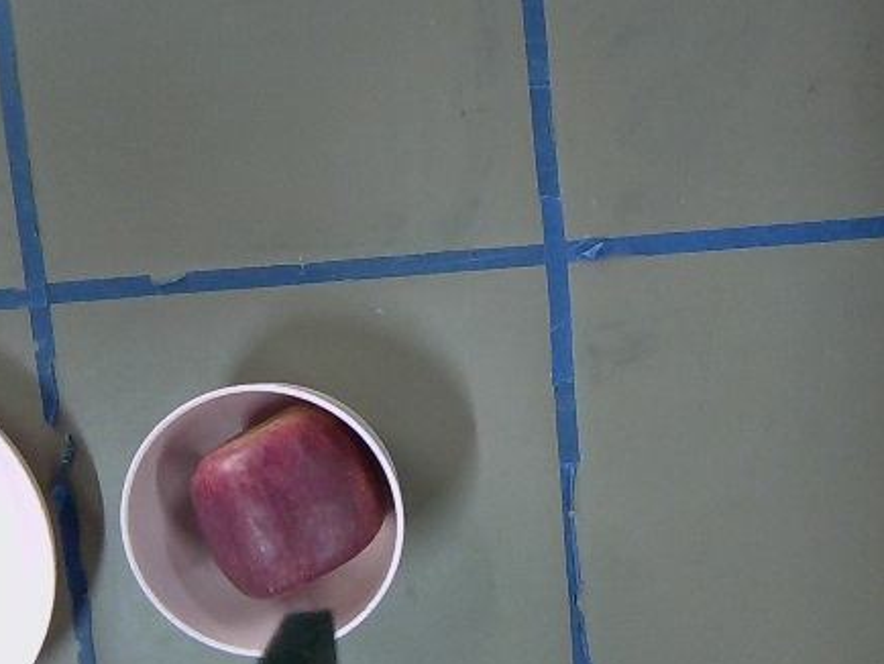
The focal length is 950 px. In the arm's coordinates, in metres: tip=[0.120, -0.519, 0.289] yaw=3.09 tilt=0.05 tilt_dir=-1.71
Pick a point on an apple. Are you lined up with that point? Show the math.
Apple: pixel (294, 504)
Where the gripper would land: (576, 380)
Error right in the image ≈ -0.117 m
Error up in the image ≈ -0.038 m
Image right, in the arm's axes = (cos(yaw), sin(yaw)) = (cos(3.09), sin(3.09)) = (-0.999, 0.052)
Image up, in the arm's axes = (-sin(yaw), cos(yaw)) = (-0.052, -0.999)
Move = error right × image right + error up × image up = -0.117 × (-0.999, 0.052) + (-0.038) × (-0.052, -0.999) = (0.119, 0.032) m
Goal = tip + move = (0.120, -0.519) + (0.119, 0.032) = (0.239, -0.487) m
Length of the move = √(0.119² + 0.032²) = 0.123 m
Lined up (within 0.02 m)? 0.123 ≥ 0.02, so no
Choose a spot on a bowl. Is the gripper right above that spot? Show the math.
Bowl: pixel (153, 555)
Where the gripper would land: (576, 380)
Error right in the image ≈ -0.185 m
Error up in the image ≈ -0.065 m
Image right, in the arm's axes = (cos(yaw), sin(yaw)) = (cos(3.09), sin(3.09)) = (-0.999, 0.052)
Image up, in the arm's axes = (-sin(yaw), cos(yaw)) = (-0.052, -0.999)
Move = error right × image right + error up × image up = -0.185 × (-0.999, 0.052) + (-0.065) × (-0.052, -0.999) = (0.188, 0.055) m
Goal = tip + move = (0.120, -0.519) + (0.188, 0.055) = (0.308, -0.464) m
Length of the move = √(0.188² + 0.055²) = 0.196 m
Lined up (within 0.02 m)? 0.196 ≥ 0.02, so no
